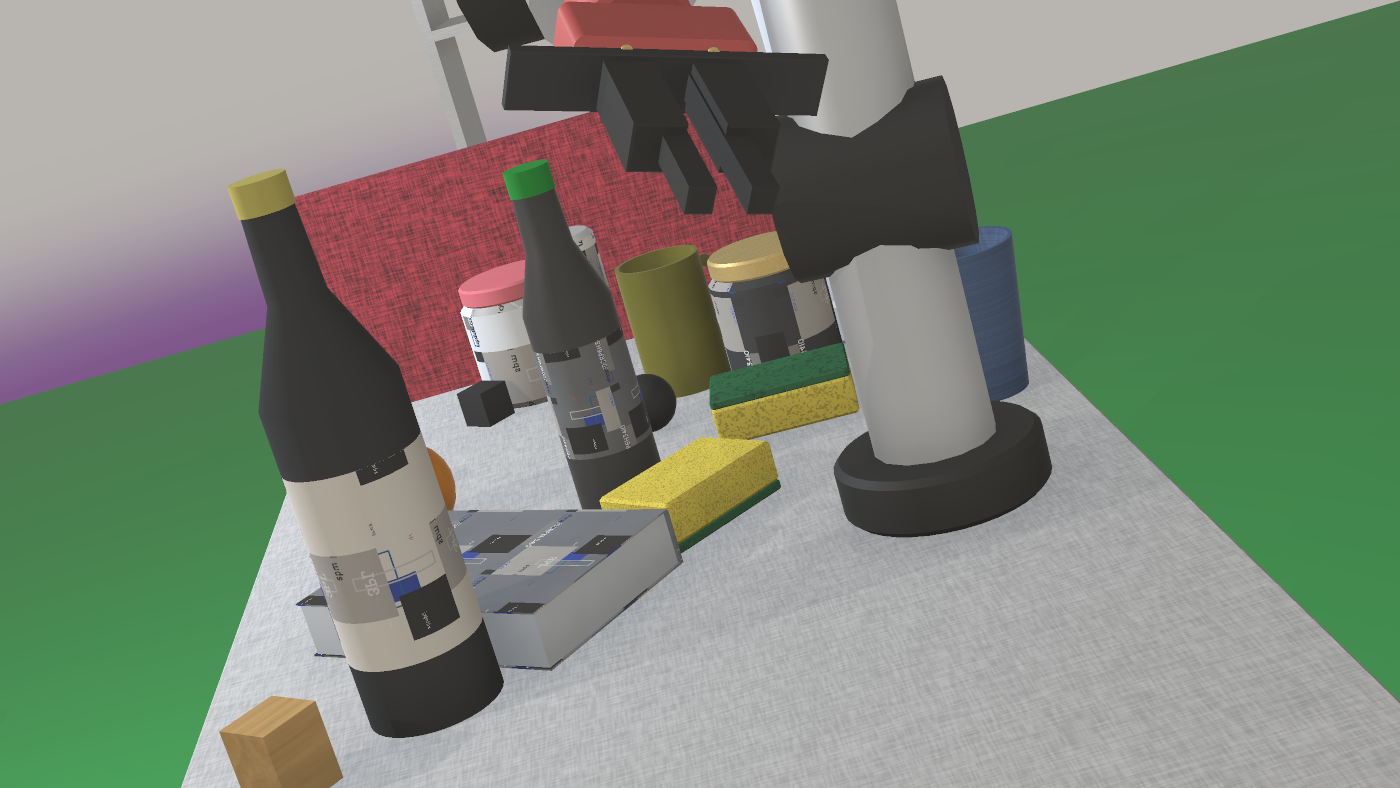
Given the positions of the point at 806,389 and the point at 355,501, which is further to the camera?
the point at 806,389

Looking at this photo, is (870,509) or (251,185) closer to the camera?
(251,185)

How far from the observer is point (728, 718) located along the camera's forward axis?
3.081 ft

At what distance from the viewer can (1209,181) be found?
458.7 centimetres

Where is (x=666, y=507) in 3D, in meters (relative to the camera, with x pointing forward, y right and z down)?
(1.152, -0.020, 0.068)

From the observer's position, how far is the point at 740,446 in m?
1.215

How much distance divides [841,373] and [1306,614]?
0.480m

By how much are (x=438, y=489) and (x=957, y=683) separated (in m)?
0.294

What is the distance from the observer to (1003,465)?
3.524 ft

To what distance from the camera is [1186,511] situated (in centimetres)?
102.3

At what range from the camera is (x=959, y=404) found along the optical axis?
108.7 centimetres

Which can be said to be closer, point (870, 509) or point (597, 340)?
point (870, 509)

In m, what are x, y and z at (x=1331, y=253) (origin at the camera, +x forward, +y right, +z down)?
(3.820, 1.257, -0.280)

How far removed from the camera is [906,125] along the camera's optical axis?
1.033m

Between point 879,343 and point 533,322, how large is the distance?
0.850ft

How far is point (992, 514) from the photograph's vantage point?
42.40 inches

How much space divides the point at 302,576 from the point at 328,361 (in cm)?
38.1
